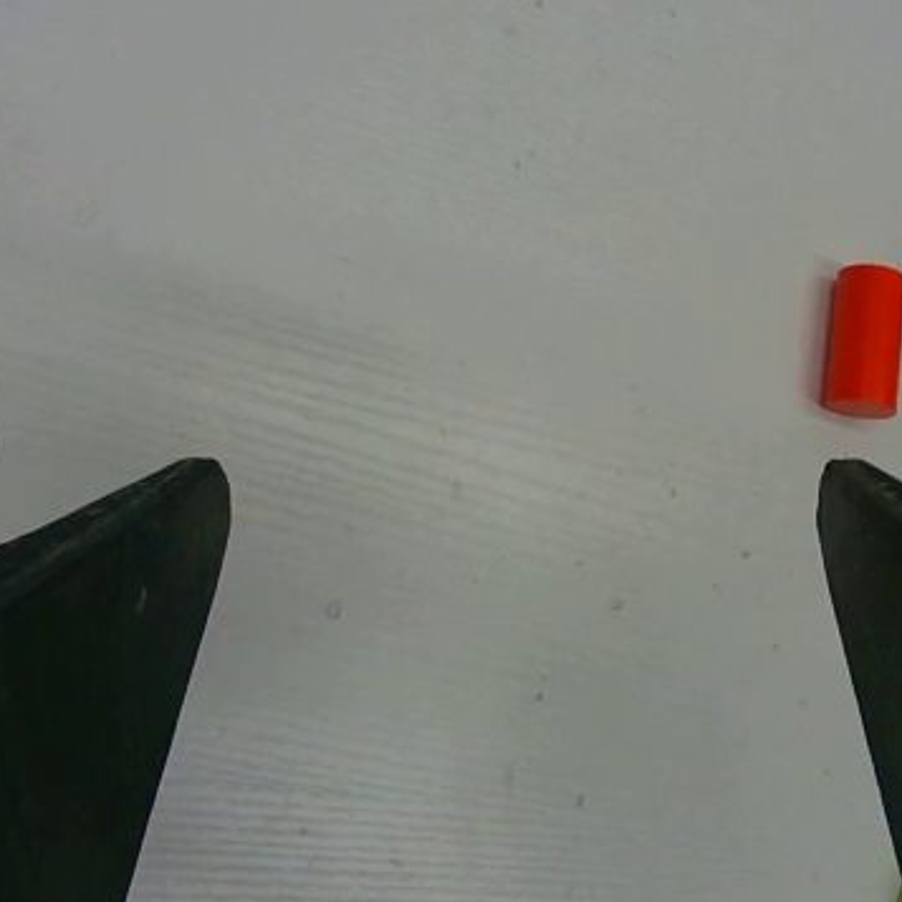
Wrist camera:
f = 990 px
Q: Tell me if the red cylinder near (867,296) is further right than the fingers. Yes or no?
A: Yes.
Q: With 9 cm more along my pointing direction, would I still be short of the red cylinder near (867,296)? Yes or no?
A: Yes.
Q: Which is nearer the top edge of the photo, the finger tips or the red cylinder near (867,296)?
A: The red cylinder near (867,296).
